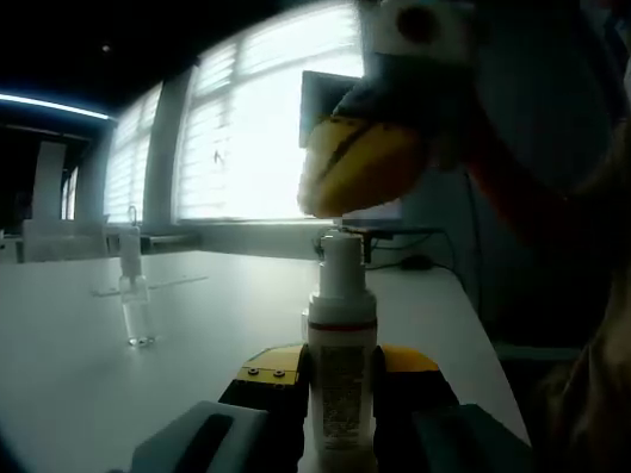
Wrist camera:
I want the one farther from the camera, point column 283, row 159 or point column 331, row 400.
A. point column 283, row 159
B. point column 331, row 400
A

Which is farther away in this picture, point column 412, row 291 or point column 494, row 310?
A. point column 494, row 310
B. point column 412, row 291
A

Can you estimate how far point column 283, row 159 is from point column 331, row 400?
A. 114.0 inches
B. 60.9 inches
B

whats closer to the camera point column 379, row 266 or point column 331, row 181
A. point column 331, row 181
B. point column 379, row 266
A

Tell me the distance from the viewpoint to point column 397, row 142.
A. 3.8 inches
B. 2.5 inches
A

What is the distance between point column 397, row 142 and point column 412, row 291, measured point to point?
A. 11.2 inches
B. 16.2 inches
B

